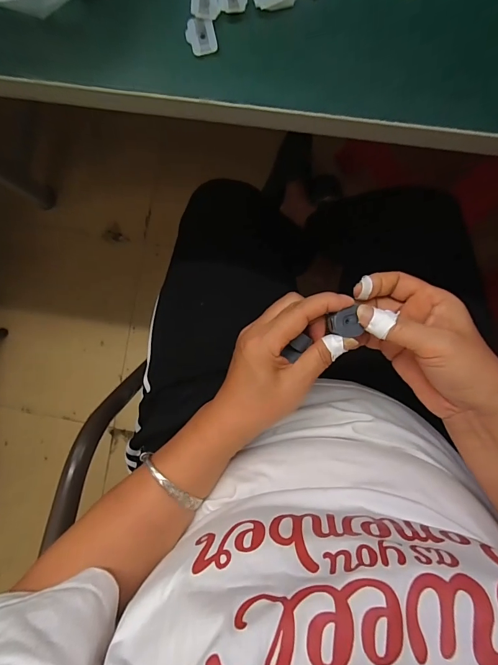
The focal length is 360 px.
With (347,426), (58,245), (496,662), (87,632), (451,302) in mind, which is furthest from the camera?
(58,245)

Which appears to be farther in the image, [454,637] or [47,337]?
[47,337]

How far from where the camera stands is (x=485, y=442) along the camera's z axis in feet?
0.879

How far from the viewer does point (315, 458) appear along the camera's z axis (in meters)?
0.301

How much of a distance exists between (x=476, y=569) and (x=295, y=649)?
0.113 m

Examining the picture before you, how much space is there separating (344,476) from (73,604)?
20.1cm

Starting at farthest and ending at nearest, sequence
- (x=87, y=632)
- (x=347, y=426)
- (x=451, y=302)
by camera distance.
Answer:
(x=347, y=426), (x=451, y=302), (x=87, y=632)

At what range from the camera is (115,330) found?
3.244 ft

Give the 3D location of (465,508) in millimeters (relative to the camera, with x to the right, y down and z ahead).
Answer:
(177, 143, 293)

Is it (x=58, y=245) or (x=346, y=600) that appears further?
(x=58, y=245)

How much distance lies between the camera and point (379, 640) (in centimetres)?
16.6

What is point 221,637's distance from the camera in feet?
0.516

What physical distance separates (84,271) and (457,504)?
95.9cm

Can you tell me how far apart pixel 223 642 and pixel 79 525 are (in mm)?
177

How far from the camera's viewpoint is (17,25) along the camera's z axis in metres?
0.236

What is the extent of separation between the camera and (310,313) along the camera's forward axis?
0.268 metres

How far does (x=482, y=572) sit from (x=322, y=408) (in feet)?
0.565

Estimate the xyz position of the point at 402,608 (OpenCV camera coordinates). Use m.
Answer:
(0.075, 0.136, 0.176)

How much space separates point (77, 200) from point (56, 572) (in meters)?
0.993

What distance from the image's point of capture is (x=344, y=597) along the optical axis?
17.4cm

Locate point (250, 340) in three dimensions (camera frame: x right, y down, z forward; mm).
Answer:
(1, 6, 273)

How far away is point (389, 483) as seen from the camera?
0.937 ft

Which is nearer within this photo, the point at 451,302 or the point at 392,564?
the point at 392,564
